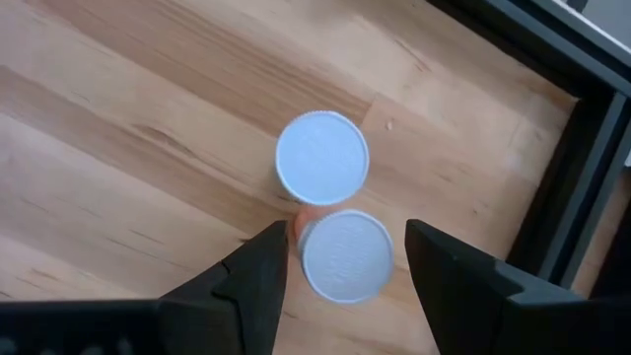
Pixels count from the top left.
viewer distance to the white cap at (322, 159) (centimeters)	8.6
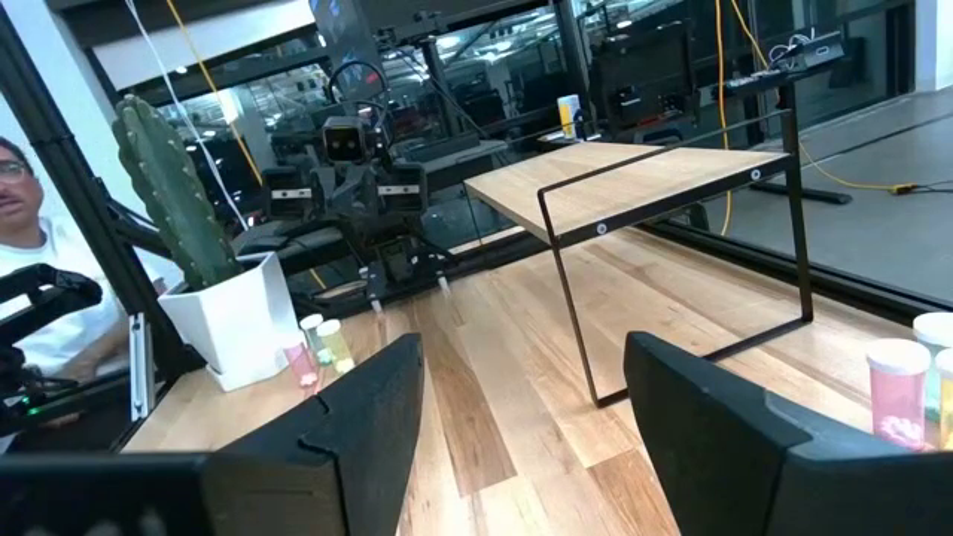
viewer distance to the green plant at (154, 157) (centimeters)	51.9
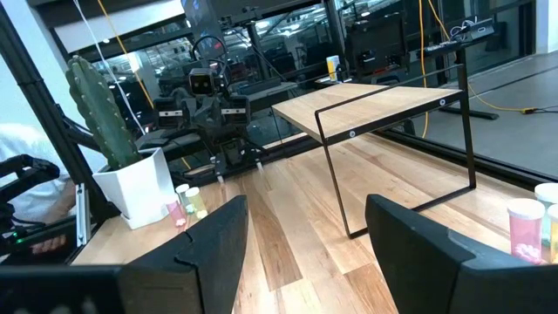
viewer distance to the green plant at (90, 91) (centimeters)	51.9
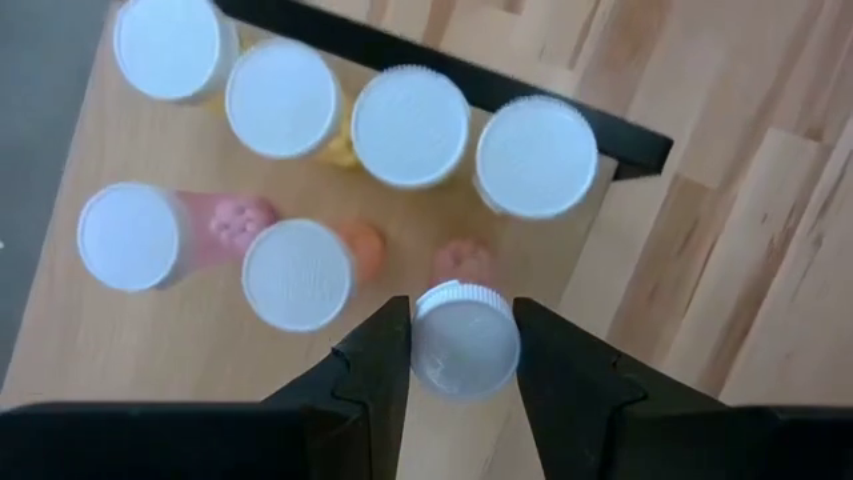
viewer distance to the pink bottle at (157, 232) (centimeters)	9.8
